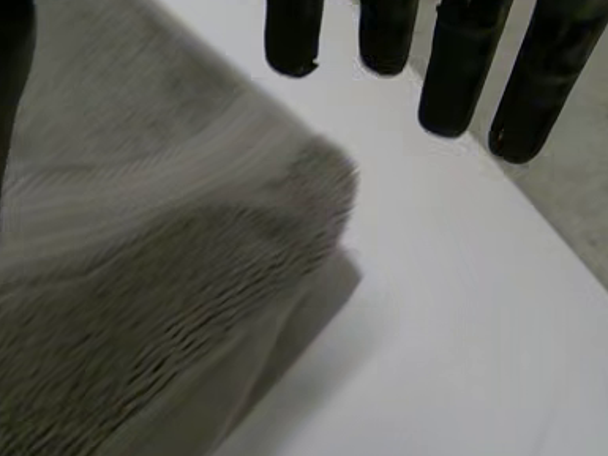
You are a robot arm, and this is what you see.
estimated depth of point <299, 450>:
21 centimeters
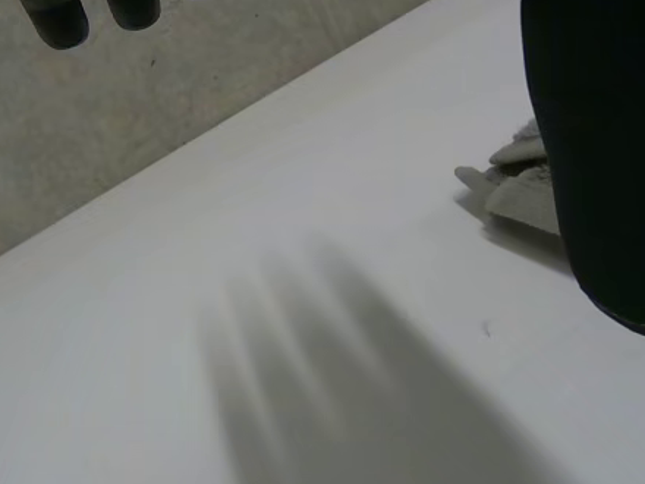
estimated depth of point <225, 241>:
41 centimeters
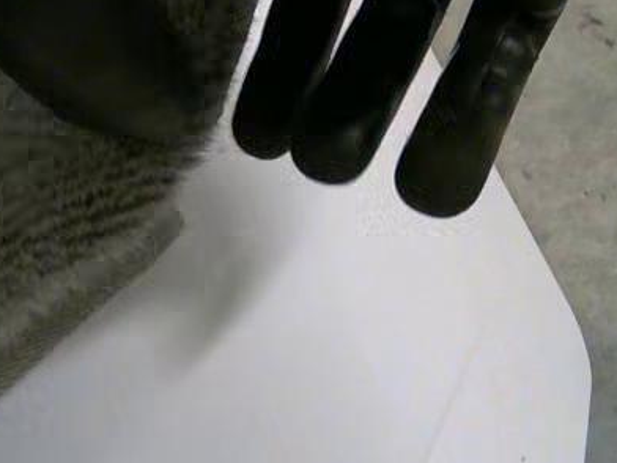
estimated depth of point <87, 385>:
14 centimeters
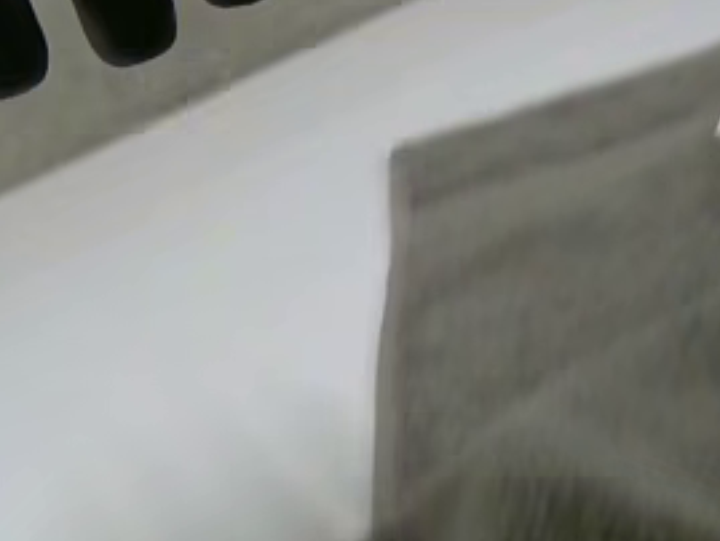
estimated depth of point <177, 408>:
37 centimeters
